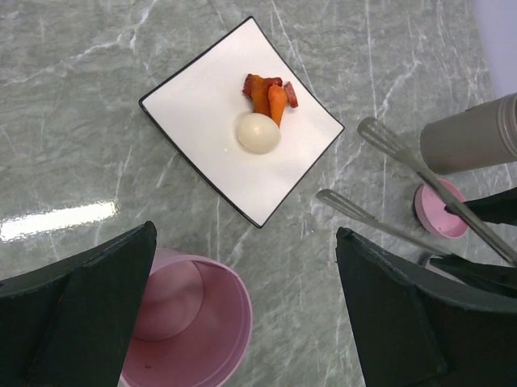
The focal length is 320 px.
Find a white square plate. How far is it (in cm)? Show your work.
Pixel: (202, 105)
Edges: (194, 59), (298, 182)
Size in pixels = √((298 − 194)² + (182 − 59)²) = 161 px
Actual size ≈ 21.6 cm
Depth = focal length × actual size ÷ size in pixels = 320 × 21.6 ÷ 161 = 42.9 cm
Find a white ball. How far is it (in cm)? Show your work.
Pixel: (258, 133)
Edges: (236, 126), (278, 141)
Size in pixels = √((278 − 236)² + (141 − 126)²) = 45 px
Actual size ≈ 6.0 cm
Depth = focal length × actual size ÷ size in pixels = 320 × 6.0 ÷ 45 = 42.7 cm
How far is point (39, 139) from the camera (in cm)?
33.9
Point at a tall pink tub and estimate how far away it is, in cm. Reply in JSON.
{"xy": [190, 322], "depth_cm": 37.3}
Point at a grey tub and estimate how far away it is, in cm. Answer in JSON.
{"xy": [468, 137], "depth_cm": 51.9}
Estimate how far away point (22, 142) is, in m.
0.33
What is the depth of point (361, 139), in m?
0.54
